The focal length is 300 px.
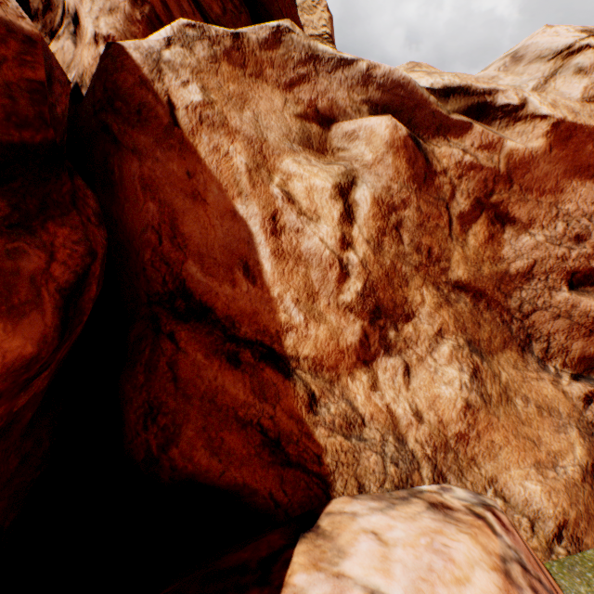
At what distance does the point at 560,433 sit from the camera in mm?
6527

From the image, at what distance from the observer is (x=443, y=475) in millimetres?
5723

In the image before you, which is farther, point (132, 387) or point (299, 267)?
point (299, 267)

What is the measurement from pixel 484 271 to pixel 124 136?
7.46 metres

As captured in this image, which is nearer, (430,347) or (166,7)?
(430,347)

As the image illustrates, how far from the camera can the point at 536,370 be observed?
22.6 ft

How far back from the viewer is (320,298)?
5488mm

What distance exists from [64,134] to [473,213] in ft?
24.4

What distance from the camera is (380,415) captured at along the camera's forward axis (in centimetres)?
562

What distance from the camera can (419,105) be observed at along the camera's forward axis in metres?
6.06

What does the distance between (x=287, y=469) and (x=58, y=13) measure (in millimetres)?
13230

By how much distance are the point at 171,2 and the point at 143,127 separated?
511 centimetres

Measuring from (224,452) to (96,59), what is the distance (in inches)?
340

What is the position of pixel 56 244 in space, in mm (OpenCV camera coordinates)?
(-2404, -523, 2965)

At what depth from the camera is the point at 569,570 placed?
18.4 ft

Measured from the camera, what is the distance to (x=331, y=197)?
5652mm

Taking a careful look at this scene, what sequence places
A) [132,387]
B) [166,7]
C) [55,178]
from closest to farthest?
[55,178] < [132,387] < [166,7]

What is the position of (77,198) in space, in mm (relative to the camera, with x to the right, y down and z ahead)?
(-2522, -1136, 3412)

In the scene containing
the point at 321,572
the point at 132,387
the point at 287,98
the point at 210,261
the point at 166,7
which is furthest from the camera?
the point at 166,7

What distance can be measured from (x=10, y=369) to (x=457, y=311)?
696cm

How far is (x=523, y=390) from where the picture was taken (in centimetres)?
664

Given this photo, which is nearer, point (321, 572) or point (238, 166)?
point (321, 572)

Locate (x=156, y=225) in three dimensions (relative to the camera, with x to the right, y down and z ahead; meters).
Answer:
(-2.32, -1.17, 4.91)
